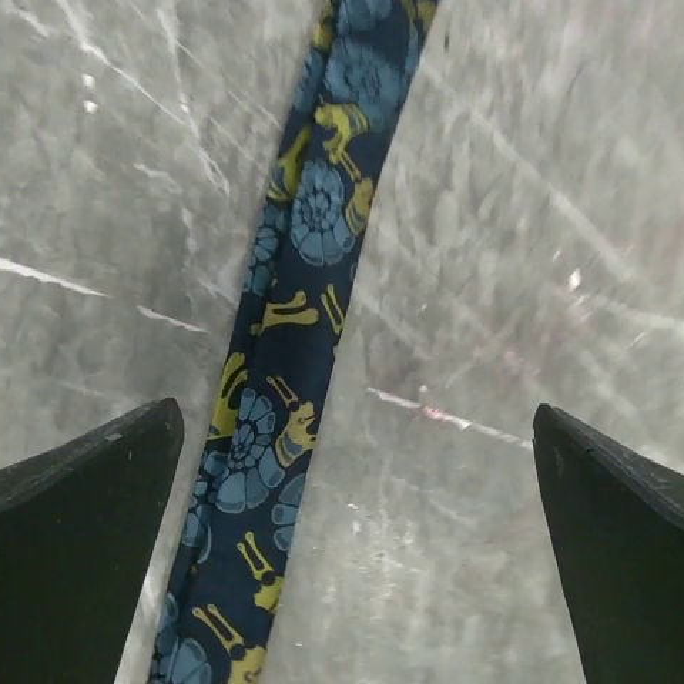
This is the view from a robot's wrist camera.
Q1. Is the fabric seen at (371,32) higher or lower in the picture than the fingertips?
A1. In the picture, the fabric seen at (371,32) appears higher than the fingertips.

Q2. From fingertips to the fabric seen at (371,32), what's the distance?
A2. Something like 19.2cm.

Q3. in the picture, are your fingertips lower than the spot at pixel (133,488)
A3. No.

